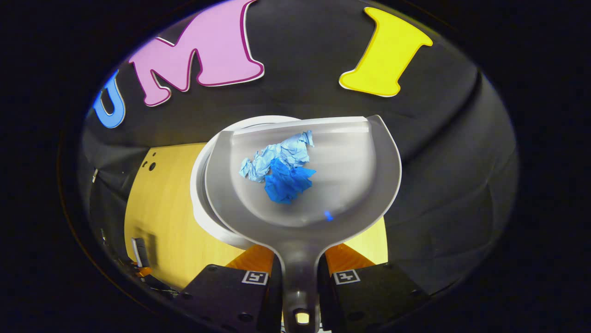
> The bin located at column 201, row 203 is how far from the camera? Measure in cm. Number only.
15.2
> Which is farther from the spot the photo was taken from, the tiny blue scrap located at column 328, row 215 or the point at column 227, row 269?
tiny blue scrap located at column 328, row 215
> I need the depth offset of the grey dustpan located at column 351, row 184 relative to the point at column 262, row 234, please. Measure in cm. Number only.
3.0
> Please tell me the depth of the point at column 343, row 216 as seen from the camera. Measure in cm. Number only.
14.0
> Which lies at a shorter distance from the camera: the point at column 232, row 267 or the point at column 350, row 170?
point at column 232, row 267
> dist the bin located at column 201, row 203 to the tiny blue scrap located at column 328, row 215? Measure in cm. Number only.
15.3
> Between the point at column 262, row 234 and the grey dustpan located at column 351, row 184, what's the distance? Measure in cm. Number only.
11.0
